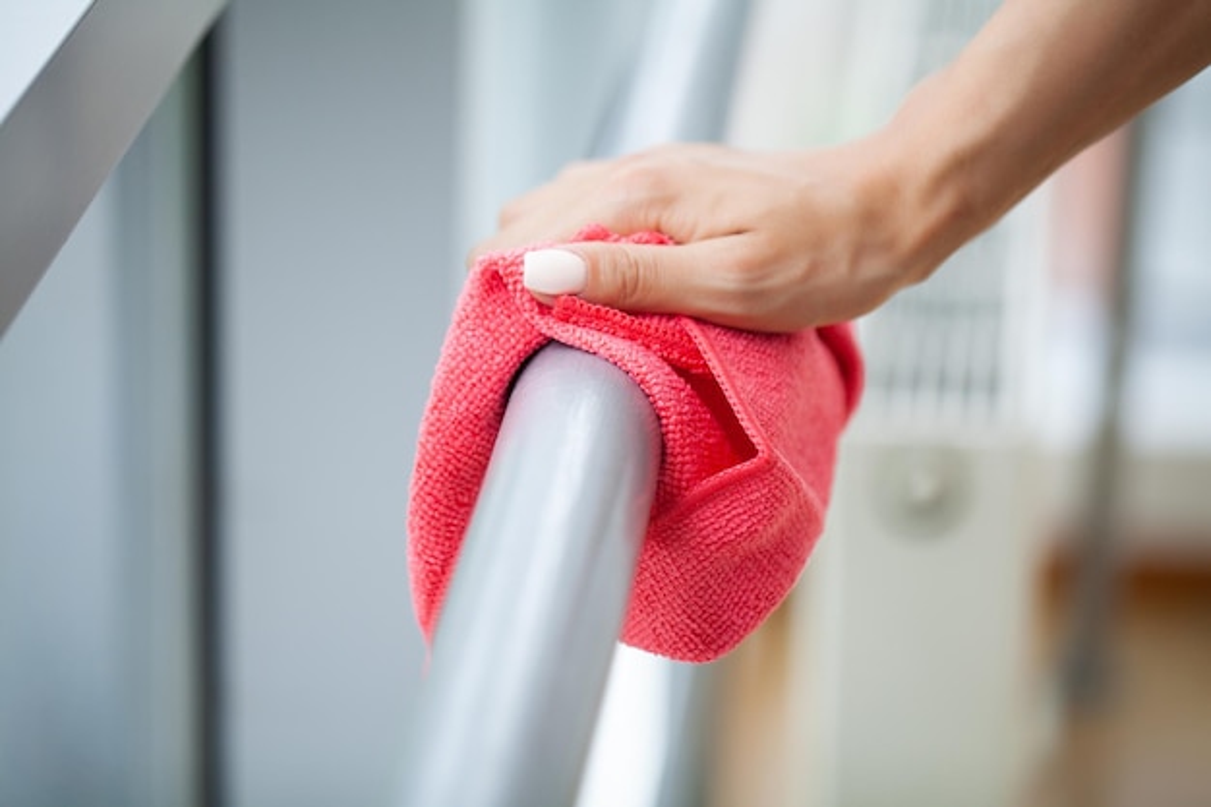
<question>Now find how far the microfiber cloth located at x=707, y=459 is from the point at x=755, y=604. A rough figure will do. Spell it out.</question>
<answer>seventy millimetres</answer>
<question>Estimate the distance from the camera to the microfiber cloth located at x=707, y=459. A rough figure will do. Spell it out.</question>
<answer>six hundred thirty-three millimetres</answer>
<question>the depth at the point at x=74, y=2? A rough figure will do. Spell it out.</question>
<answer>six hundred twenty-one millimetres</answer>
